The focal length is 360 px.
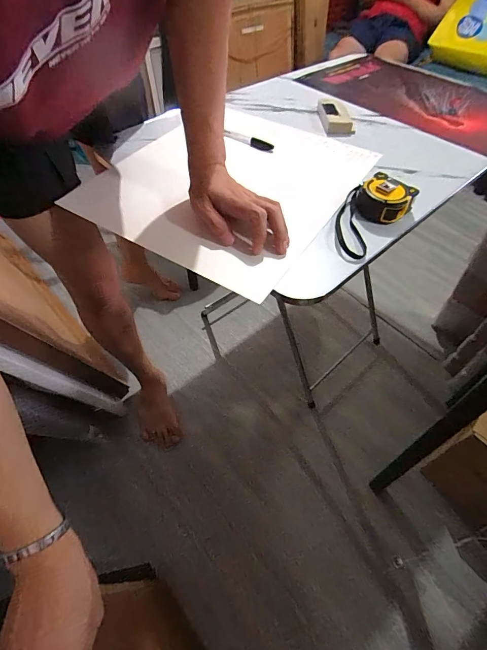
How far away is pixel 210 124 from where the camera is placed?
437 millimetres

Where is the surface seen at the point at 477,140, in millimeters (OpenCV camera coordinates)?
(424, -333, 644)

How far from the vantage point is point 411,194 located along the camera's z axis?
47.7 cm

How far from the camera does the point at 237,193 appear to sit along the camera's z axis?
17.46 inches

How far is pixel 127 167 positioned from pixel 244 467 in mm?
739

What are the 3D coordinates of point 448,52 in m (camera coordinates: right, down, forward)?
(0.971, -1.291, 1.685)

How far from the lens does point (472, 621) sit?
2.396 feet

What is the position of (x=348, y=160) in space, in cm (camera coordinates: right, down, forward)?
(17.9, -28.1, 60.8)

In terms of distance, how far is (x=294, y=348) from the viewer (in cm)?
91.9

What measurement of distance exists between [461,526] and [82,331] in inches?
44.88

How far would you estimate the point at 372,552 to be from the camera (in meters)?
0.812

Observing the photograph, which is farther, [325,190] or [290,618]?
[290,618]

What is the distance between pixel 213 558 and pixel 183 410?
36.4 cm

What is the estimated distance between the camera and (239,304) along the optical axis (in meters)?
1.213

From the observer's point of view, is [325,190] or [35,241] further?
[325,190]

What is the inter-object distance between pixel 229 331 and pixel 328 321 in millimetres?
336

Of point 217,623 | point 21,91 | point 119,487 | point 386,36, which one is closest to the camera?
point 21,91

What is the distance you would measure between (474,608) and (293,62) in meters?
2.132

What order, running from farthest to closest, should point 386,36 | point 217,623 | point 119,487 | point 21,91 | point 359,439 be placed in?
1. point 386,36
2. point 359,439
3. point 119,487
4. point 217,623
5. point 21,91

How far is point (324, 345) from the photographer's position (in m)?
1.150

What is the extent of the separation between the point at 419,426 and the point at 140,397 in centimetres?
76.2

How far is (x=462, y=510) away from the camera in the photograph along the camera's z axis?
0.819m

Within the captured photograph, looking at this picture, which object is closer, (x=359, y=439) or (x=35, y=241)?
(x=35, y=241)
